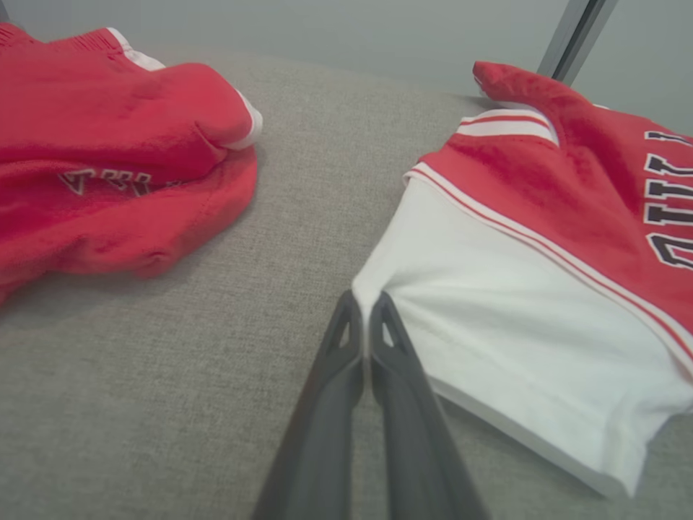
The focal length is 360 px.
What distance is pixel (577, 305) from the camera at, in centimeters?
13.3 cm
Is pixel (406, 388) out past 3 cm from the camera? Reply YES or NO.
YES
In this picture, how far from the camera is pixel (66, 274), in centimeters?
14.2 cm
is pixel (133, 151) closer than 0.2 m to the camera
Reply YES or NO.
YES
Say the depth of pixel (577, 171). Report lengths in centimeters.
20.1 cm
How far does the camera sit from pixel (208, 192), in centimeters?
15.6 cm
